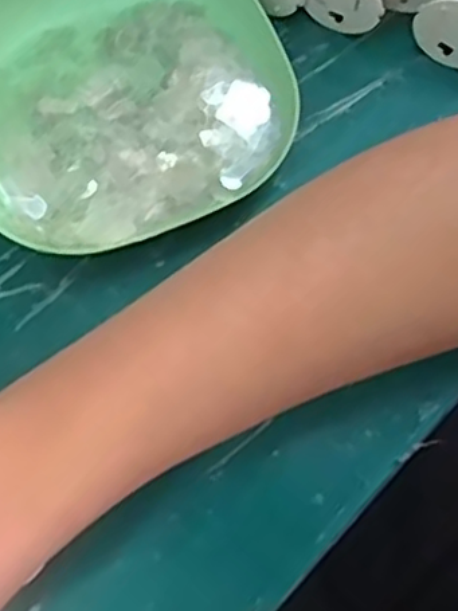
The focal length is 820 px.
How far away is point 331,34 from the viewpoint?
14.58 inches

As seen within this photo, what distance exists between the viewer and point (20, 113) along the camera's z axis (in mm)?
349

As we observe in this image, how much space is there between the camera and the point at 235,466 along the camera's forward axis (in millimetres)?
322

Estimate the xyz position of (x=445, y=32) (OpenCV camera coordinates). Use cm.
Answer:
(9.7, -12.1, 35.1)

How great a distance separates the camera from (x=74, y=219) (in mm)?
331

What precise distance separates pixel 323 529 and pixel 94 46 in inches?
8.78

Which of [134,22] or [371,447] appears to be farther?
[134,22]

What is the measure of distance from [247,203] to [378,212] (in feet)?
0.317

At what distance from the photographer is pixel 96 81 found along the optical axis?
0.356m

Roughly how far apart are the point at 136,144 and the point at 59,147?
0.033 m

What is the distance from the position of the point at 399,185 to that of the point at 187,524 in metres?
0.145

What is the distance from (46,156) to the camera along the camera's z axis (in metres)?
0.343

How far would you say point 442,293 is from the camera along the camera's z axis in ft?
0.854

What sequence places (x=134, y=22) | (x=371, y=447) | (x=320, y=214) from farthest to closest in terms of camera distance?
(x=134, y=22), (x=371, y=447), (x=320, y=214)

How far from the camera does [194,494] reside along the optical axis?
0.319 metres

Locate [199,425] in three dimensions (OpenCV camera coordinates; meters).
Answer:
(-0.008, 0.031, 0.237)

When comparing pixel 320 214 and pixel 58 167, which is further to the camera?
pixel 58 167

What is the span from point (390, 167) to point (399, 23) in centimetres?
14.3

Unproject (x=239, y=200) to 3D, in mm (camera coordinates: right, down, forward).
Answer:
(4, -44, 339)

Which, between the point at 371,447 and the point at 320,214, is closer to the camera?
the point at 320,214

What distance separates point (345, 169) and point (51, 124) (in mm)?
145

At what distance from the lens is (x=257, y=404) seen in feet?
0.807

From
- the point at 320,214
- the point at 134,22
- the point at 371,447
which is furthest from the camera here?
the point at 134,22
